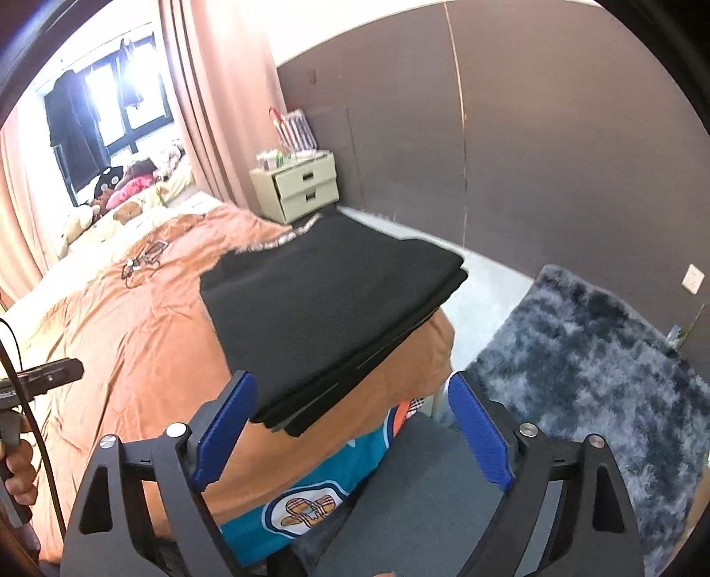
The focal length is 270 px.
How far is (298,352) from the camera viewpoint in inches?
6.42

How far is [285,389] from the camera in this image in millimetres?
143

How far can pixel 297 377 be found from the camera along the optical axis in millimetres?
148
